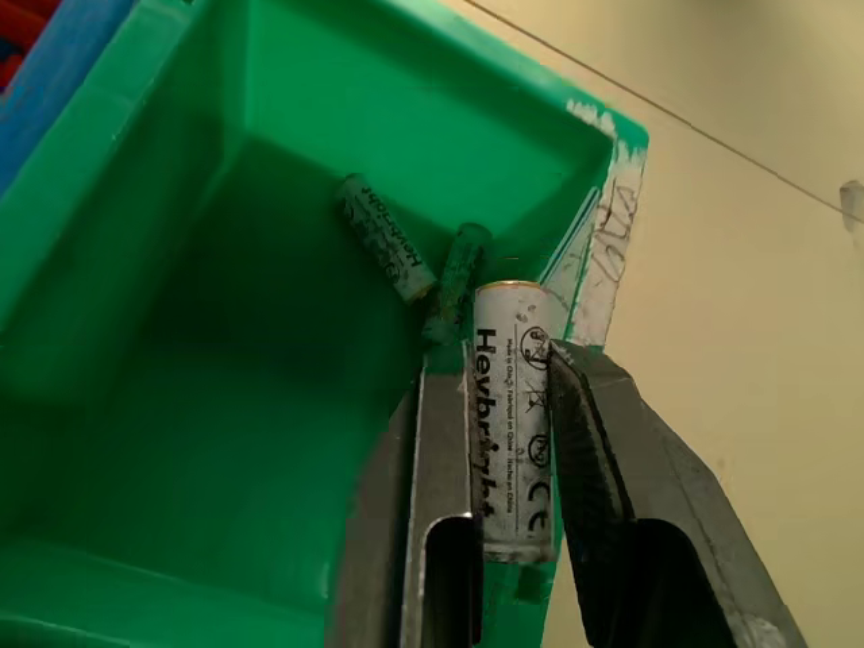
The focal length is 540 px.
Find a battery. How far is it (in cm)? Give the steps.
Location: (510, 420)
Edges: (508, 281), (514, 562)
Size in the image = √((514 − 508)² + (562 − 281)²) = 281 px
Real size ≈ 4.9 cm
Depth = focal length × real size / size in the image = 540 × 4.9 / 281 = 9.4 cm
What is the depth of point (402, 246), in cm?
17.8
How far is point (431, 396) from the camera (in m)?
0.078
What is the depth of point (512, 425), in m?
0.090
